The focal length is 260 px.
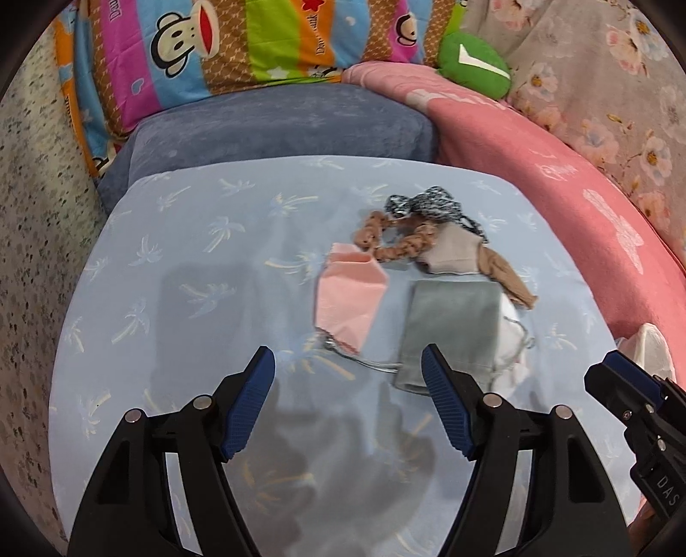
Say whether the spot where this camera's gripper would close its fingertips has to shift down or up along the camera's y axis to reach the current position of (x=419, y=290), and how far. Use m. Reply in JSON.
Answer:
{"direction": "up", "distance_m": 0.026}

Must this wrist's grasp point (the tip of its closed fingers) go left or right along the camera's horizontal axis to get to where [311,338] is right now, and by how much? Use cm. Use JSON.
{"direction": "left", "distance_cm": 2.8}

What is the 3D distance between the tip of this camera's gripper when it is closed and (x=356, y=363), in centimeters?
6.0

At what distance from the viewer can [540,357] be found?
0.654ft

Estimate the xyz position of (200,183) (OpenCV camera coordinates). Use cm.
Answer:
(-19.6, -12.8, 29.3)

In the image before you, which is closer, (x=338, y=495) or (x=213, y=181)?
(x=338, y=495)

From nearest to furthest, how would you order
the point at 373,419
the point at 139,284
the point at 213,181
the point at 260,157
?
the point at 373,419, the point at 139,284, the point at 213,181, the point at 260,157

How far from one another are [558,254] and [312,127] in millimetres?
486

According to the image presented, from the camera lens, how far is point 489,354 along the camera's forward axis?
17.3 centimetres

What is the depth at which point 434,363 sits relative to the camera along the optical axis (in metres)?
0.101

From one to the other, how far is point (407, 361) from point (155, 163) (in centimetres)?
47.3

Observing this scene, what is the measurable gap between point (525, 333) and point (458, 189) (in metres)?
0.236

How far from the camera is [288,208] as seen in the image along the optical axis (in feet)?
0.898

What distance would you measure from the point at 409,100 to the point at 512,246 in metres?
0.549

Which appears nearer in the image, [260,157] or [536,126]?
[260,157]

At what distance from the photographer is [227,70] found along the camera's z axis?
490 mm

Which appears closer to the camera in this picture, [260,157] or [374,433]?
[374,433]

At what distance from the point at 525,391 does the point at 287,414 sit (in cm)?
19.7

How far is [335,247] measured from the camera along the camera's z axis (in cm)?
24.5

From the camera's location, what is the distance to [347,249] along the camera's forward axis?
0.807 feet

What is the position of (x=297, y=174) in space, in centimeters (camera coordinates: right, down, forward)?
(-6.5, -13.5, 31.4)

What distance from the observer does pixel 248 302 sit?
20.2 centimetres

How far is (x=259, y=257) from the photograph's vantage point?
0.756 ft

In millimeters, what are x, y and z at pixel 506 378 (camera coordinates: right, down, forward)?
(119, 75, 165)

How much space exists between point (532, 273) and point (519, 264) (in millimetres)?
21

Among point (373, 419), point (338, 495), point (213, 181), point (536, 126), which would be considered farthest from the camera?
point (536, 126)

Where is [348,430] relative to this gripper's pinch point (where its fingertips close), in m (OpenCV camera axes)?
(0.000, 0.065, 0.024)
